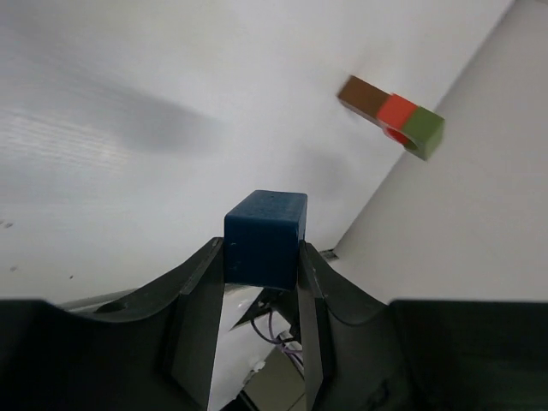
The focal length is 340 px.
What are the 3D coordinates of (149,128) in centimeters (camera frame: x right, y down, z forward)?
(-8.6, -5.6, 23.2)

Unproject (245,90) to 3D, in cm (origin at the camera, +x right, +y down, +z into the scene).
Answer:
(-2.4, -9.8, 27.7)

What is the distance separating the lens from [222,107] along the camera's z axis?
27.0 centimetres

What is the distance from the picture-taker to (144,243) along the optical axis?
303 millimetres

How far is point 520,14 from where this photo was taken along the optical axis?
0.73m

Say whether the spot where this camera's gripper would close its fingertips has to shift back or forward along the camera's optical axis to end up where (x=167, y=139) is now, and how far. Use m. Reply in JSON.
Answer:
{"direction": "forward", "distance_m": 0.099}

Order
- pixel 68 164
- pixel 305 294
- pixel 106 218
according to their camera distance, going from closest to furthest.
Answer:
1. pixel 305 294
2. pixel 68 164
3. pixel 106 218

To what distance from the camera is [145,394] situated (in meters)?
0.07

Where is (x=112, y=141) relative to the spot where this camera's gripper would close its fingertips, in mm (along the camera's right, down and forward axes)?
(-99, -60, 68)

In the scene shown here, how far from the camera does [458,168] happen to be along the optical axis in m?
0.78

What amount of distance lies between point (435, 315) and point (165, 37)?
0.716ft

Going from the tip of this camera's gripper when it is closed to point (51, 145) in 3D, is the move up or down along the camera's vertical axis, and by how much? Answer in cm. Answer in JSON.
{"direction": "up", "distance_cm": 5.3}

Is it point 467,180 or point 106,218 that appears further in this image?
point 467,180

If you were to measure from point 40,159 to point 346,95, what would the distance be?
309mm

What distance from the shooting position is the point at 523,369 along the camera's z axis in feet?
0.10

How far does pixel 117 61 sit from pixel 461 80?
0.82 meters

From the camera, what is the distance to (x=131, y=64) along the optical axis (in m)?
0.20

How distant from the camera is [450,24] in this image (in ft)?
1.66

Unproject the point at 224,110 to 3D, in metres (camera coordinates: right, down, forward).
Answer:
(-0.040, -0.080, 0.275)

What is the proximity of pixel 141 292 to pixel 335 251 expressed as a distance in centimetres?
87.3

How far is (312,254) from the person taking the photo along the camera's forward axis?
0.400 feet

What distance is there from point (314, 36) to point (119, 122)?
0.19m

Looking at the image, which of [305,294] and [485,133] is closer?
[305,294]

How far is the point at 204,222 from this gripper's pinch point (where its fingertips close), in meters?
0.21

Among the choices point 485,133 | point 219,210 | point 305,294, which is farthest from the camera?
point 485,133

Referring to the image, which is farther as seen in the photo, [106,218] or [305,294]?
[106,218]

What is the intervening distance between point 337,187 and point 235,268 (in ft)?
1.54
